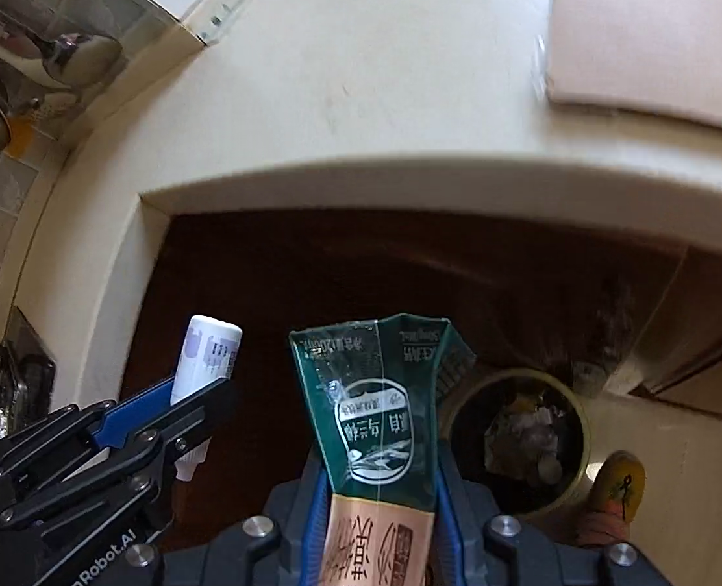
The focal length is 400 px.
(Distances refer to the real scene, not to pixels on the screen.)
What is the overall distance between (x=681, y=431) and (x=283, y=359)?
74.5cm

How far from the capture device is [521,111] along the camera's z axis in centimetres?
12.7

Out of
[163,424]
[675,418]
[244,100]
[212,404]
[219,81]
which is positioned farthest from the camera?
[675,418]

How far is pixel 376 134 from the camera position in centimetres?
15.8

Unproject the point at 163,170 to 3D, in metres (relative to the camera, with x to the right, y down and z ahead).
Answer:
(-0.147, -0.096, 0.264)

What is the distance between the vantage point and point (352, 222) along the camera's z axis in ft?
0.854

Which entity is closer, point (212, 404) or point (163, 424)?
point (163, 424)

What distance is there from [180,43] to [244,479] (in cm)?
50.8

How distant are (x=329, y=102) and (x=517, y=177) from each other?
103 millimetres

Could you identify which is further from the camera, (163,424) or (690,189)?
(163,424)

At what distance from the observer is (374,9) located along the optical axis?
0.203 metres

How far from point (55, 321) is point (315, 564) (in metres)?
0.402

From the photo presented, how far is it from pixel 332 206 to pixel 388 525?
0.518ft

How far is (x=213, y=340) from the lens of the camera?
0.555ft

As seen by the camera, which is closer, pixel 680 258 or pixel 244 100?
pixel 680 258

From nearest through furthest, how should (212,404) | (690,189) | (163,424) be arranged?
(690,189) < (163,424) < (212,404)

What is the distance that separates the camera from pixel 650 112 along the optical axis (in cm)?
9.7

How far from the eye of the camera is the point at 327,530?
8.7 centimetres

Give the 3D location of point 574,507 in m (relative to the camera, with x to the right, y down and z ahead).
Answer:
(0.400, 0.390, 0.586)

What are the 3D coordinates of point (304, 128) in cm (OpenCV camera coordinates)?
(-2.8, -8.2, 18.5)

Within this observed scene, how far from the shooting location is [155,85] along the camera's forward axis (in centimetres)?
38.8

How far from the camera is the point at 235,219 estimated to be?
33.4 centimetres

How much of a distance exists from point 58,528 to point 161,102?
0.397m
